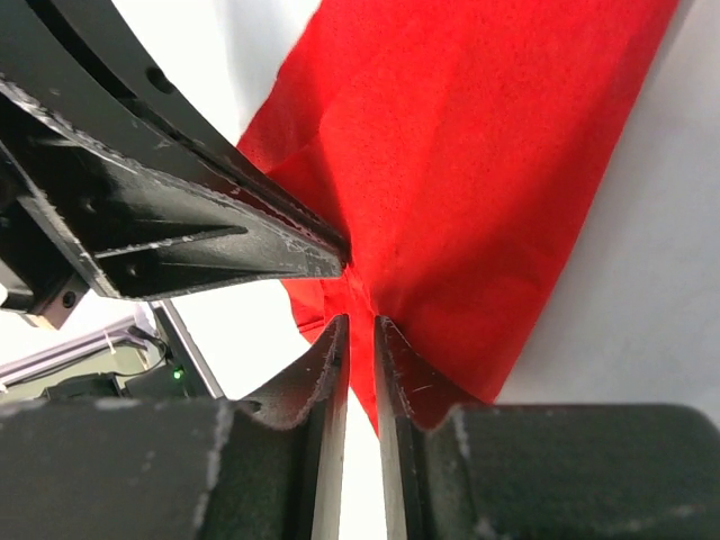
> What's the camera's distance to the spot at pixel (x=628, y=93)?
(A) 15.0 cm
(B) 10.6 cm
(C) 7.5 cm
(C) 7.5 cm
> Estimate depth: the spot at pixel (x=225, y=371).
(A) 29.1 cm
(B) 41.2 cm
(B) 41.2 cm
> Give me the depth of the spot at pixel (x=677, y=384).
(A) 15.2 cm
(B) 8.9 cm
(B) 8.9 cm
> Report the depth value at the spot at pixel (x=57, y=191).
(A) 32.8 cm
(B) 21.2 cm
(C) 13.6 cm
(D) 8.8 cm
(C) 13.6 cm
